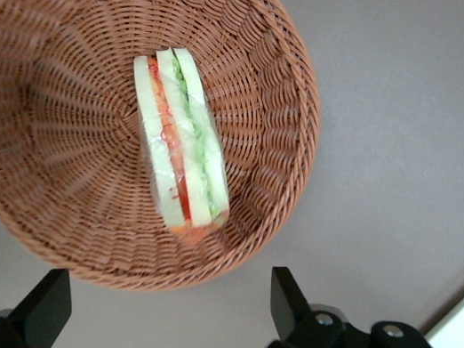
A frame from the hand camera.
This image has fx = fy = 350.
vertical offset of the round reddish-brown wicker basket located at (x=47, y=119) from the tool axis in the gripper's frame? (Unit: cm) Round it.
It's 6 cm up.
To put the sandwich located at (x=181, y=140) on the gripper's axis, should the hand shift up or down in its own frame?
The gripper should go up.
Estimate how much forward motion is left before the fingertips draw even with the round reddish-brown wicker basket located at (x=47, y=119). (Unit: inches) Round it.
About 7 in.
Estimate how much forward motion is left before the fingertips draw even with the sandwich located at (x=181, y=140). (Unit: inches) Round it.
About 3 in.
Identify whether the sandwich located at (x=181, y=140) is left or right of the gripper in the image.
It's left for the sandwich located at (x=181, y=140).
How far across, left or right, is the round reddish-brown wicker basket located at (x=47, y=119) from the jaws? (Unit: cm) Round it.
Around 14 cm to the left.
